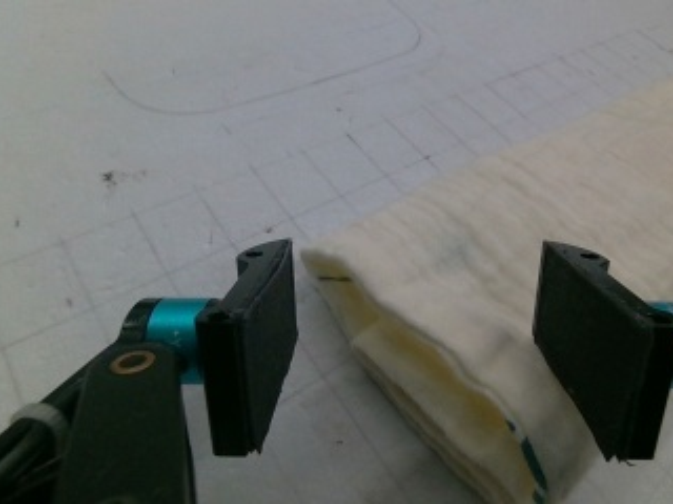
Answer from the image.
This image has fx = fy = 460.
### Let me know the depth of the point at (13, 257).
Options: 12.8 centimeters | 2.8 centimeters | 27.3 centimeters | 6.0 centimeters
12.8 centimeters

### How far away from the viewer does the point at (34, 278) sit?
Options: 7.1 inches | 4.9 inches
4.9 inches

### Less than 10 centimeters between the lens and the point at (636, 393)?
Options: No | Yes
Yes

